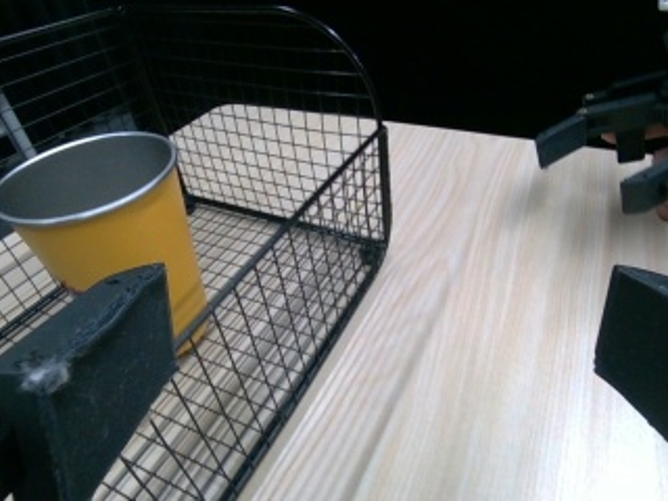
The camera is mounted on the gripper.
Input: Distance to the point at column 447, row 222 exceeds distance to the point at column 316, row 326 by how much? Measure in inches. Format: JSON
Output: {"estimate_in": 3}
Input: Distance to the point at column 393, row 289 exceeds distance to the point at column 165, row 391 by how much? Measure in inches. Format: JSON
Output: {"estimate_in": 2}
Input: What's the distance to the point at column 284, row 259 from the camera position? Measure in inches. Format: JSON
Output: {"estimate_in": 13}
